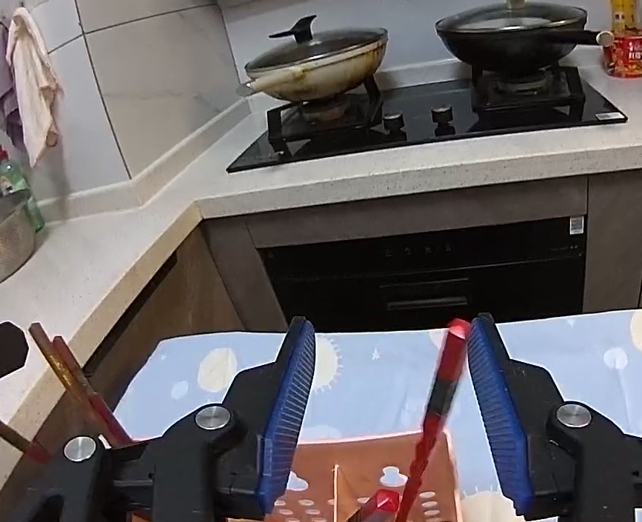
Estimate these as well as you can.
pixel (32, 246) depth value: 81.9 centimeters
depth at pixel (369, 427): 38.6 centimeters
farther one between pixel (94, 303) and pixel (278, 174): pixel (278, 174)
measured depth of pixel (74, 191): 90.1 centimeters
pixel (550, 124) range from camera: 67.9 centimeters
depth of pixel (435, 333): 42.2 centimeters
